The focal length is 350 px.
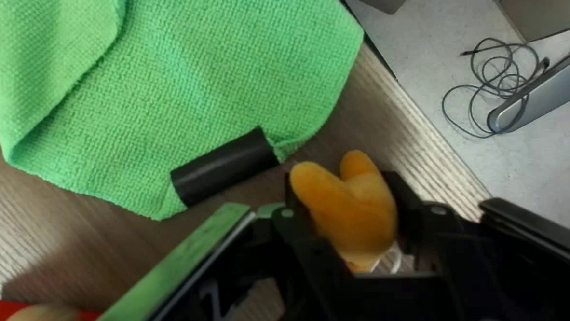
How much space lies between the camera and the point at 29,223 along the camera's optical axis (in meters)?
0.186

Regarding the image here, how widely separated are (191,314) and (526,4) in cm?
105.0

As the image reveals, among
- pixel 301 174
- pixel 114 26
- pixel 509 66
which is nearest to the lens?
pixel 301 174

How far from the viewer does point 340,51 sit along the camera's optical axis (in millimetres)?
169

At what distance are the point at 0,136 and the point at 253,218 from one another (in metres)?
0.131

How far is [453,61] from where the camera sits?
2.965 ft

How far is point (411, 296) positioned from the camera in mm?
90

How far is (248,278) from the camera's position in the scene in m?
0.097

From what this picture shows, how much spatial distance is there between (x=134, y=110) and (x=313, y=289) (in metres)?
0.130

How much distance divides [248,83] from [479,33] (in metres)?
0.936

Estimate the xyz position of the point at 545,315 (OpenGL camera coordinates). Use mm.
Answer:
(69, -41, -93)

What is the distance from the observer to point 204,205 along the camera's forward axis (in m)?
0.184

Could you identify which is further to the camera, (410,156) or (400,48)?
(400,48)

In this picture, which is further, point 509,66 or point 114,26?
point 509,66

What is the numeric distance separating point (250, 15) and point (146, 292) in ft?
0.432

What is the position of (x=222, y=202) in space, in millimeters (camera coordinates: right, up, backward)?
(-32, -22, -184)

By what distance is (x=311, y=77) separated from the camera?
0.172 m

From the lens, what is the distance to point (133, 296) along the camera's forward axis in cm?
8.5

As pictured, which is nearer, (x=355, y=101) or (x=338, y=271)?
(x=338, y=271)

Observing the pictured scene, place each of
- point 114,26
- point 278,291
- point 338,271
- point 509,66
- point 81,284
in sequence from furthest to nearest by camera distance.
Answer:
point 509,66
point 81,284
point 114,26
point 278,291
point 338,271

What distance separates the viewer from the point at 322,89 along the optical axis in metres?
0.171

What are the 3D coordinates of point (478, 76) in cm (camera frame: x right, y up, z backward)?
(49.8, 21.5, -90.5)

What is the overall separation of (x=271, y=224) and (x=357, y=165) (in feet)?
0.194
